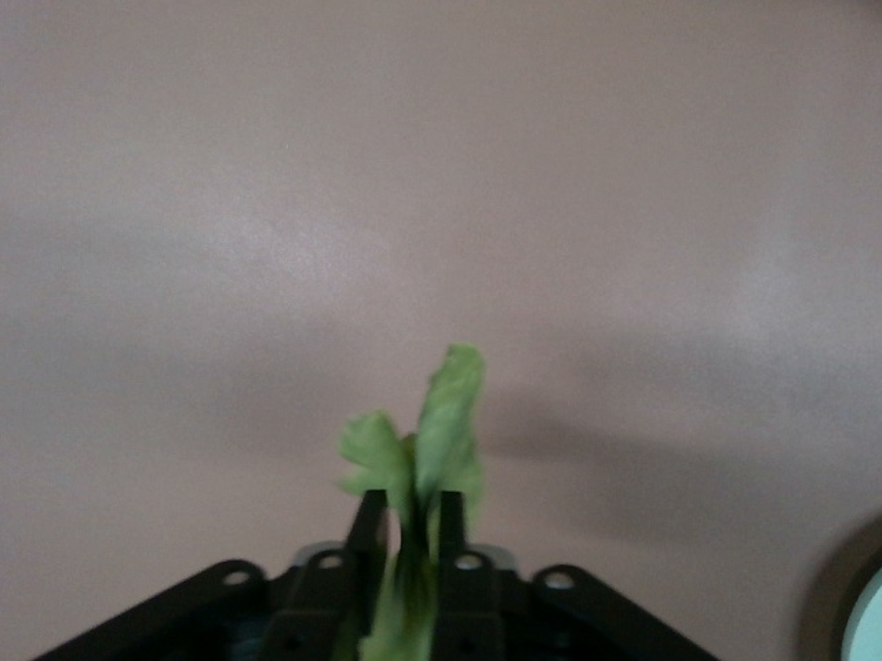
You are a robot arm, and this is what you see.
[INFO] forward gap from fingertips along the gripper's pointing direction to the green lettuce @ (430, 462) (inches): 0.4
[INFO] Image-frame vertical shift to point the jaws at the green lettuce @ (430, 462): up
